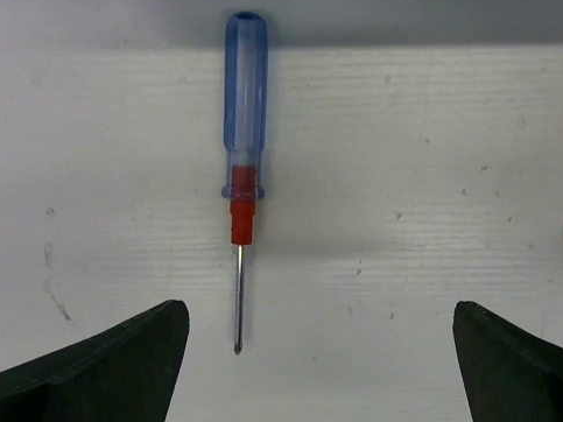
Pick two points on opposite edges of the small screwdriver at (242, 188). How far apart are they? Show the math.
Real size ≈ 16.6 cm
Endpoints: (239, 353), (247, 12)
Apparent size = √((247 - 239)² + (353 - 12)²) = 341 px
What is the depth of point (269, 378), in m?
0.25
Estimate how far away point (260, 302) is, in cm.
24.2
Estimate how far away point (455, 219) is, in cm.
23.8
